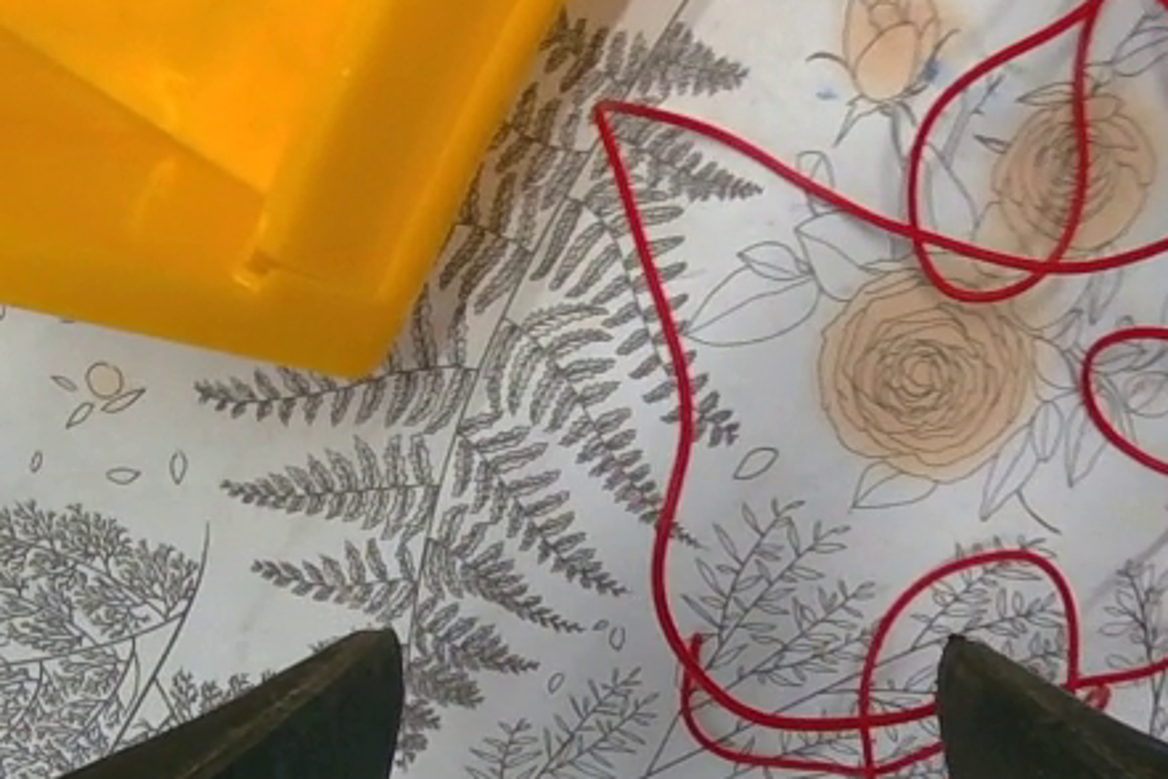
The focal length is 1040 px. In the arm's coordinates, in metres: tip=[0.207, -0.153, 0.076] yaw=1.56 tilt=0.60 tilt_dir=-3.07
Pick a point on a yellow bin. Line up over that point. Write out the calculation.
Yellow bin: pixel (165, 115)
Going straight down, the gripper lands at: (690, 545)
Offset right in the picture ≈ -0.094 m
Offset up in the picture ≈ 0.080 m
Picture right, in the arm's axes = (cos(yaw), sin(yaw)) = (cos(1.56), sin(1.56)) = (0.011, 1.000)
Picture up, in the arm's axes = (-sin(yaw), cos(yaw)) = (-1.000, 0.011)
Move = offset right × picture right + offset up × picture up = -0.094 × (0.011, 1.000) + 0.080 × (-1.000, 0.011) = (-0.081, -0.093) m
Target = tip + move = (0.207, -0.153) + (-0.081, -0.093) = (0.126, -0.246) m
Length of the move = √((-0.081)² + (-0.093)²) = 0.123 m
Lined up before the move (within 0.02 m)? 0.123 ≥ 0.02, so no
